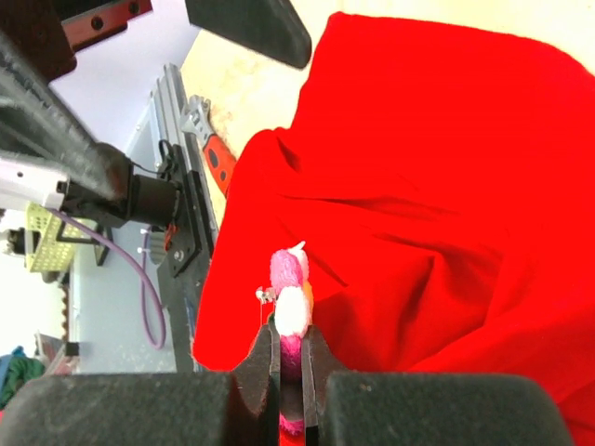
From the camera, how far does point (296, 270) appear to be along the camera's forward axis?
13.6 cm

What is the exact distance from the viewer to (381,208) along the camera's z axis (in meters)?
0.283

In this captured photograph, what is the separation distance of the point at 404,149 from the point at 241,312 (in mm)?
220

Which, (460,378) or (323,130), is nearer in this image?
(460,378)

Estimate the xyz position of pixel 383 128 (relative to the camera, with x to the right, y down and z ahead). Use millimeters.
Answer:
(64, -71, 303)

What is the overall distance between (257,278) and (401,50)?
0.234m

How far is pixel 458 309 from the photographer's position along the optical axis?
8.60 inches

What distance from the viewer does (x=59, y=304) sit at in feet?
8.935

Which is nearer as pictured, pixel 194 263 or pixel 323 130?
pixel 323 130

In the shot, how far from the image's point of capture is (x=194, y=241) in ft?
1.628

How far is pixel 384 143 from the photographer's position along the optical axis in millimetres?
299

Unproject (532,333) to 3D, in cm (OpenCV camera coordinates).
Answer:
(9.6, 4.5, 16.2)

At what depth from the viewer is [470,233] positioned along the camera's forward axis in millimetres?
231

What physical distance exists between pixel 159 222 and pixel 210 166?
11.3 cm

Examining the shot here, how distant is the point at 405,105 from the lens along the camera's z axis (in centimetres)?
29.2

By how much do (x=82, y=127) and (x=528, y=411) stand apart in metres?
0.122

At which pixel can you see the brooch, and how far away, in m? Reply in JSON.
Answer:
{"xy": [290, 297], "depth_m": 0.131}

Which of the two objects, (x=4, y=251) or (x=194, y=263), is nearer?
(x=194, y=263)
